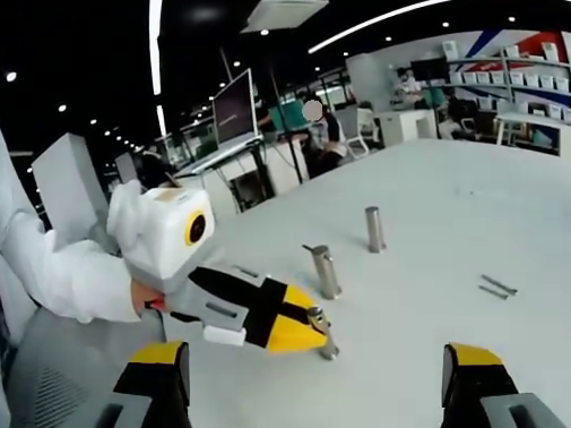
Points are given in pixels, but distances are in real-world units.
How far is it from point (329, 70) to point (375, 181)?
597.2 cm

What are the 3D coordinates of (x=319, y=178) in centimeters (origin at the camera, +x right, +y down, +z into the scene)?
(10.7, -11.5, 76.0)

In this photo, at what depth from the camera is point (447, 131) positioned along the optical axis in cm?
334.7

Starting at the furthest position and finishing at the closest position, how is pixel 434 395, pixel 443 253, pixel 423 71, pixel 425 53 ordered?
1. pixel 425 53
2. pixel 423 71
3. pixel 443 253
4. pixel 434 395

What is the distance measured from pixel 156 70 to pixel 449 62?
578.1cm

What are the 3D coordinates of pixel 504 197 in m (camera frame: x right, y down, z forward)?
(0.431, -0.049, 0.328)

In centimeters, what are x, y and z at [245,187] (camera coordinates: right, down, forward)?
(-46.7, -31.8, 280.3)

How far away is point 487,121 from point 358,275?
458.5cm

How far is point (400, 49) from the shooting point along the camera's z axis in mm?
4153

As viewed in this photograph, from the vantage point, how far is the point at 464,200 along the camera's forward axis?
1.207ft

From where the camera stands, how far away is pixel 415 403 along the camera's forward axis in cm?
11.9

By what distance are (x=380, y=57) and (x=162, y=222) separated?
6323 mm

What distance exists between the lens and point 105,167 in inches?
162.53

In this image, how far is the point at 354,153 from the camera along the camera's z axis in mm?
2504

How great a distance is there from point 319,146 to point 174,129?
358.1 centimetres

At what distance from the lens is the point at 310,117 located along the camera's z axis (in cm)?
192.6

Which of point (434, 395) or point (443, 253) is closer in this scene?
point (434, 395)

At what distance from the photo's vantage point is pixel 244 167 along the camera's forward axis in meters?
2.00

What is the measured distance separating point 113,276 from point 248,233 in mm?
359

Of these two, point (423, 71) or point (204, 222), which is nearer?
point (204, 222)

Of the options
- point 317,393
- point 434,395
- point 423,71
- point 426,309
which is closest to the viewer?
point 434,395

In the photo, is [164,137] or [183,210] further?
[164,137]

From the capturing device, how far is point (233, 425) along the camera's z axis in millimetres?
145
